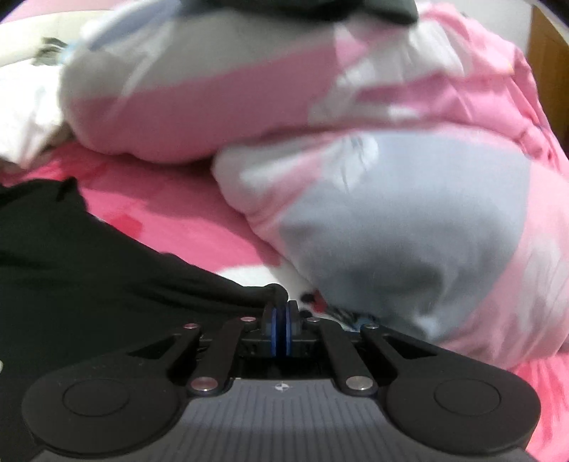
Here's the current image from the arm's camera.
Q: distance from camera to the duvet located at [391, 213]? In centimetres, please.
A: 13.3 centimetres
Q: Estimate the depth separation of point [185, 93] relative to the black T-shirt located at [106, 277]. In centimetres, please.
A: 5.7 centimetres
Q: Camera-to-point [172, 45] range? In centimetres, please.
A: 16.3 centimetres
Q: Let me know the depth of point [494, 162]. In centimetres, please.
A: 11.3 centimetres
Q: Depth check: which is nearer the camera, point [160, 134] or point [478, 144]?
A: Point [478, 144]
